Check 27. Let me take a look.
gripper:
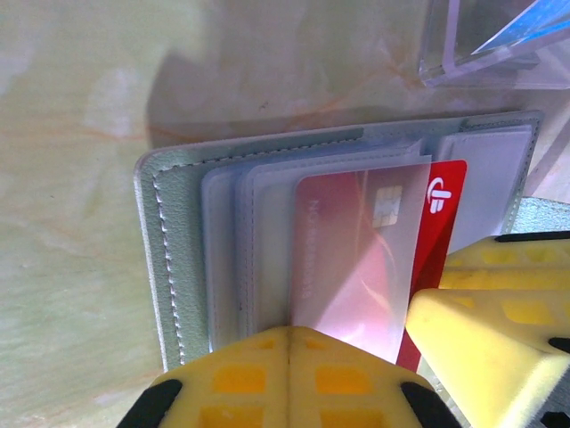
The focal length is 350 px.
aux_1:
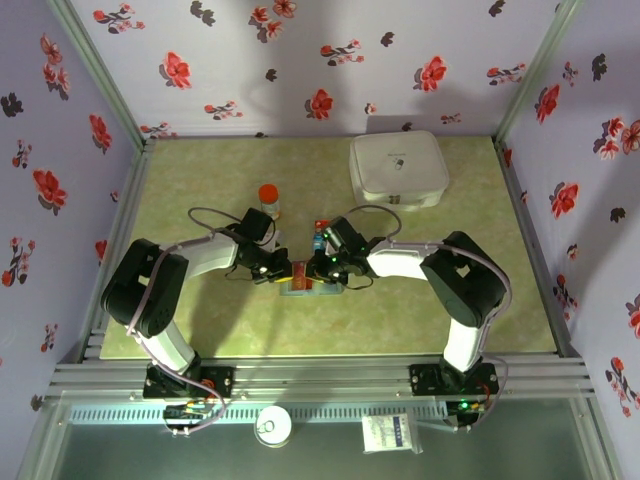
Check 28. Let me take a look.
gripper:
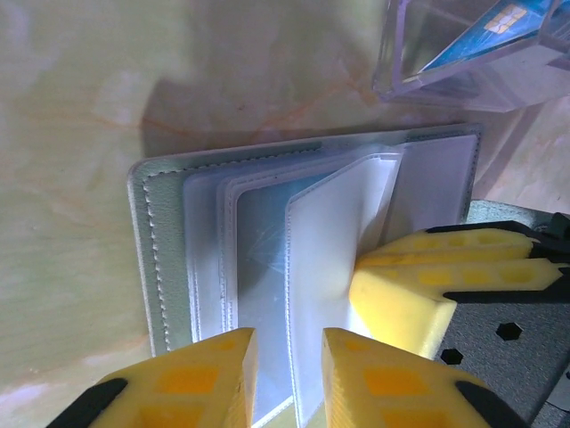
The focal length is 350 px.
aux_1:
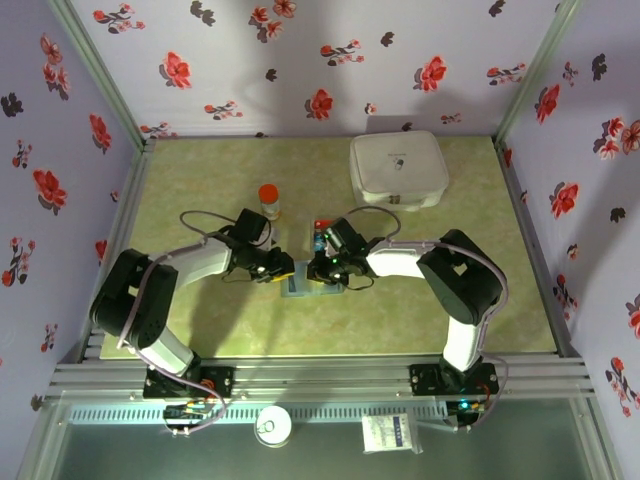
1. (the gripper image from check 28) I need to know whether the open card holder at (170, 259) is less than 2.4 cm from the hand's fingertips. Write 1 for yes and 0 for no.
0
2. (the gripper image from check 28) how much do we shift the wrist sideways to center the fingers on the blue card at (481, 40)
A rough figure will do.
right: 6 cm
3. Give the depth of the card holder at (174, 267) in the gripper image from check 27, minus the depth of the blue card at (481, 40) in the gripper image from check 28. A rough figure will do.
-3 cm
